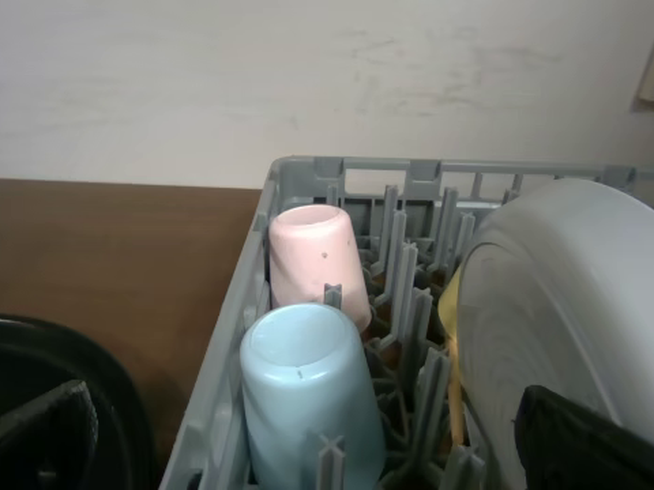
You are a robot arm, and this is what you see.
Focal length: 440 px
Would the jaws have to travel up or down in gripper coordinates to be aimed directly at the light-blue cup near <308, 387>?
In the gripper frame, the vertical direction toward the light-blue cup near <308, 387> is down.

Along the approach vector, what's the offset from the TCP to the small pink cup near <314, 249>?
19.2 cm from the fingertips.

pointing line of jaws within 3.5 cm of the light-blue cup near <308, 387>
no

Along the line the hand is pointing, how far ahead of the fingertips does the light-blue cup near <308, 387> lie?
Roughly 7.3 cm.

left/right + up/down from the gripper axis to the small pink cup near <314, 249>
It's 0.6 cm to the right and 5.3 cm down in the gripper's frame.

